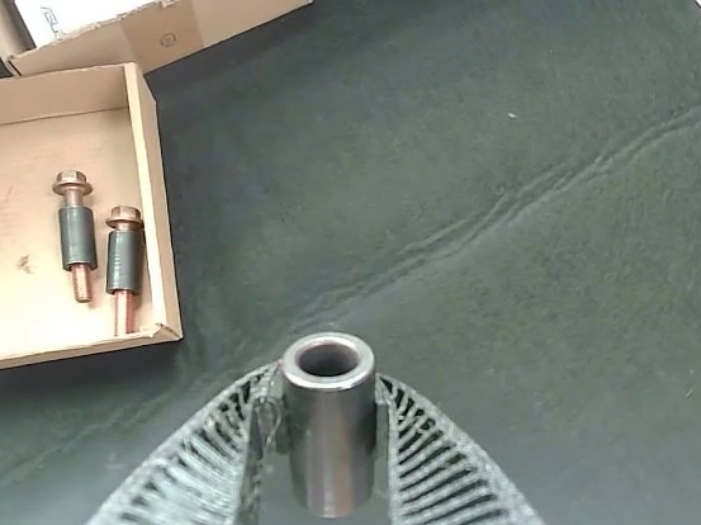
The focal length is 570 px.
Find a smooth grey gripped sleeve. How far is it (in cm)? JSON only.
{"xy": [328, 452], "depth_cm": 12.0}
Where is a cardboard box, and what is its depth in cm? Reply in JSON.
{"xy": [148, 164], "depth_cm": 30.9}
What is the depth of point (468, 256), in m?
0.34
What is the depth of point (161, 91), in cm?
36.4
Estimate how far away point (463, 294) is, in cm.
33.5
